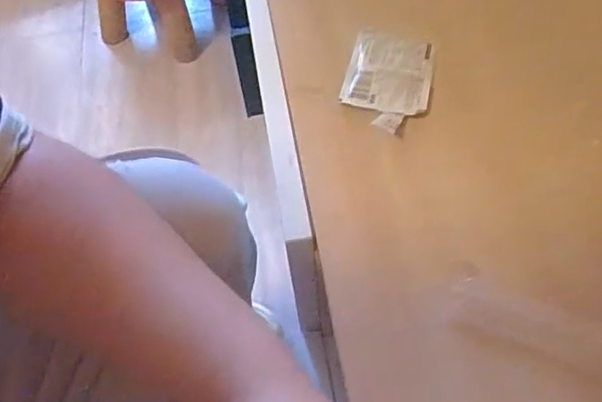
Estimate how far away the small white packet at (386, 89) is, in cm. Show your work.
Opposite edges: (405, 37), (382, 130)
Real span ≈ 7.3 cm
Span in the image = sqrt((405 - 382)^2 + (130 - 37)^2) = 96 px
Focal length ≈ 590 px
Depth = focal length * real span / span in the image = 590 * 7.3 / 96 = 44.9 cm
